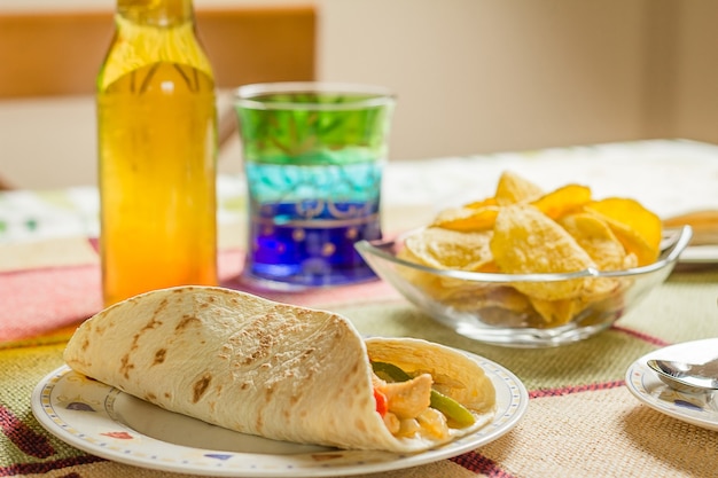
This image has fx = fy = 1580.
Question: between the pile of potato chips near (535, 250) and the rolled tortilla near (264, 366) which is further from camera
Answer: The pile of potato chips.

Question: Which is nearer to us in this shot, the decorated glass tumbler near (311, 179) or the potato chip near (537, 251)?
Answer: The potato chip.

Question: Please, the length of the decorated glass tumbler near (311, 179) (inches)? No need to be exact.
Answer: 5 inches.

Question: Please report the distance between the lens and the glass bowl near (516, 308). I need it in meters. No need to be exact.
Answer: 0.76 meters.

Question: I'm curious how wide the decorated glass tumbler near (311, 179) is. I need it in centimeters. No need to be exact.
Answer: 8 centimeters.

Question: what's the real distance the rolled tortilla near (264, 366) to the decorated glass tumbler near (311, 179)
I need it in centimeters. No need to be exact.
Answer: 28 centimeters.

